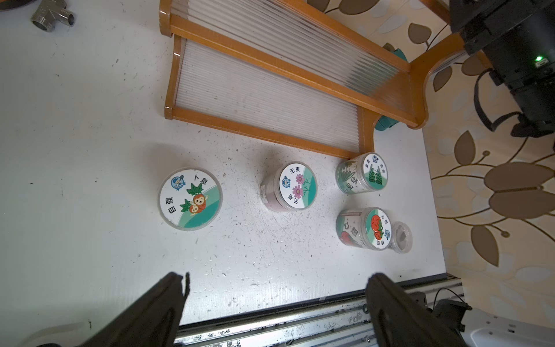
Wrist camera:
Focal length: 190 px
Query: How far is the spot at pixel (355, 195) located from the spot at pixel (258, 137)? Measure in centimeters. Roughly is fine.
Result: Straight line: 29 cm.
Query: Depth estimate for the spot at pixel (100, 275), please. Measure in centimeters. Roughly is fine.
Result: It's about 28 cm away.
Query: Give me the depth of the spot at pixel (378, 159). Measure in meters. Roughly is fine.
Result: I'd say 0.44 m.
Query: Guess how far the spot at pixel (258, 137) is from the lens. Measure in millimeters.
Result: It's roughly 412 mm from the lens.
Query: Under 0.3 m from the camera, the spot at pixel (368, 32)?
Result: nope
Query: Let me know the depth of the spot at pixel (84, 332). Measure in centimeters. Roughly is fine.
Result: The camera is 26 cm from the spot at pixel (84, 332).
